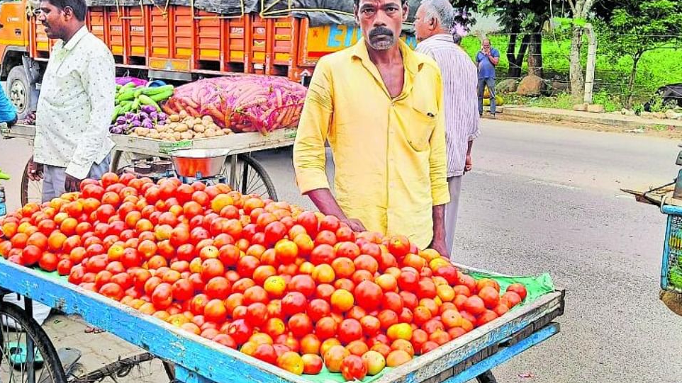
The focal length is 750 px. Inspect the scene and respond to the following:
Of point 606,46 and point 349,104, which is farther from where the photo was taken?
point 606,46

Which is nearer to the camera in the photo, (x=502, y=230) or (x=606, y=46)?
(x=502, y=230)

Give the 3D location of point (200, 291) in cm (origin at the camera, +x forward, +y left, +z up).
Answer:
(254, 48, -34)

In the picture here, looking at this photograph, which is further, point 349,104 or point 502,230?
point 502,230

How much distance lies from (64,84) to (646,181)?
7.17 m

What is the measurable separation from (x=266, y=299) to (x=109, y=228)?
99cm

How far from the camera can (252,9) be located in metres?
9.30

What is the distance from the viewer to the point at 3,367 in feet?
13.3

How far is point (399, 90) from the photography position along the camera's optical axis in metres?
3.18

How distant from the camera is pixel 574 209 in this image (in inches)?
308

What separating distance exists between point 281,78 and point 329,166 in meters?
2.22

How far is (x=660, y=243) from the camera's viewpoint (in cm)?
671

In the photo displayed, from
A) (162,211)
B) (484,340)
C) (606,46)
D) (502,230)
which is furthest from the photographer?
(606,46)

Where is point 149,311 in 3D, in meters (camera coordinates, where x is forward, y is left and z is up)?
(2.48, 0.63, -0.40)

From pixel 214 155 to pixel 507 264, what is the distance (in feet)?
8.38

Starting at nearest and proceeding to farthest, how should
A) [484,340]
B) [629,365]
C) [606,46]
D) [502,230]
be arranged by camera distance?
[484,340] → [629,365] → [502,230] → [606,46]

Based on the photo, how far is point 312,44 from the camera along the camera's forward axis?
9.04m

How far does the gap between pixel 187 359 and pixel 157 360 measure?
7.44ft

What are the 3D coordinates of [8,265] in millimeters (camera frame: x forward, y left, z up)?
(2901, 1301, -292)

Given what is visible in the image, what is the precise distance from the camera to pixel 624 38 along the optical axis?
17.2 metres

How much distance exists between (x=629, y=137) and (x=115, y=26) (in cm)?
886

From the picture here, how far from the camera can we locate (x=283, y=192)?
329 inches

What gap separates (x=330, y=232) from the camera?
263 cm
